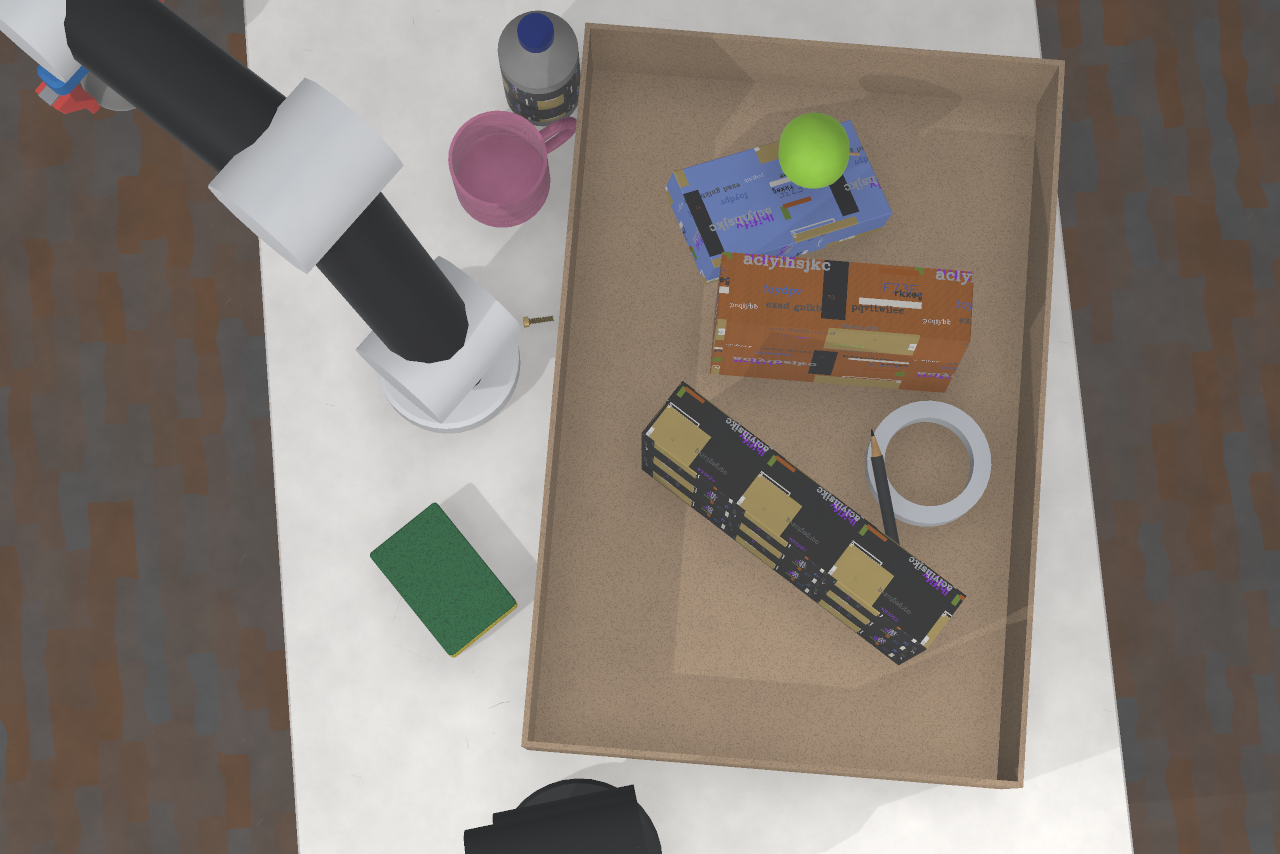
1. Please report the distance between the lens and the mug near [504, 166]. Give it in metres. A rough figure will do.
2.2 meters
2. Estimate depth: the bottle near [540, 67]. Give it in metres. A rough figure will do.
2.0 meters
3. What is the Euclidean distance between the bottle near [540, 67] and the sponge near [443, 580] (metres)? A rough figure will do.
0.4 meters
